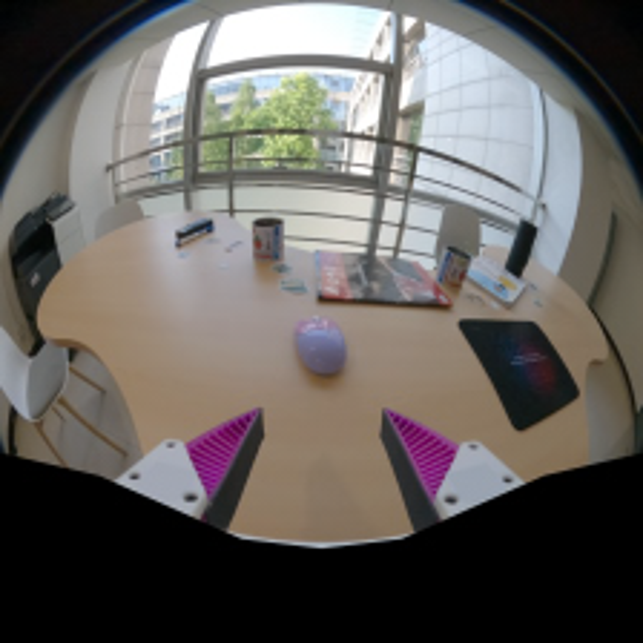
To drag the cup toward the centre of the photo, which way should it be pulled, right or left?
Left
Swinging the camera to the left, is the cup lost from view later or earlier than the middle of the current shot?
Earlier
